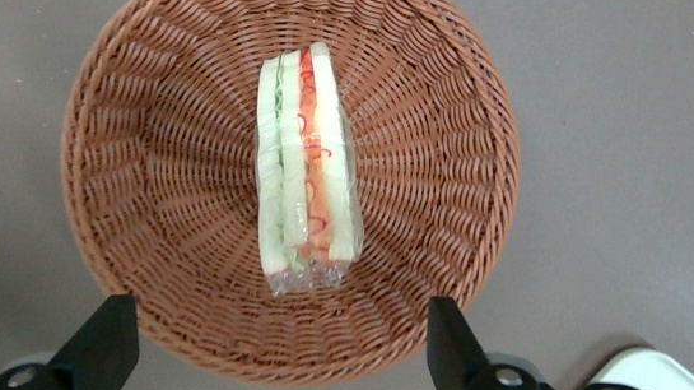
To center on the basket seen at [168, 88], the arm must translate left.
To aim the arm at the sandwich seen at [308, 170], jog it 0.5 cm right and 2.2 cm up.
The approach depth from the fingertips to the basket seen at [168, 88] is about 19.8 cm.
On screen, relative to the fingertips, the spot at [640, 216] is higher.
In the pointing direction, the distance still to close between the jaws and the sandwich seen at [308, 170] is 10.5 cm.
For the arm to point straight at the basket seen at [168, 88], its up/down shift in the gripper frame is 6.1 cm up.
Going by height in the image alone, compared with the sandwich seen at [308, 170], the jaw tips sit lower.
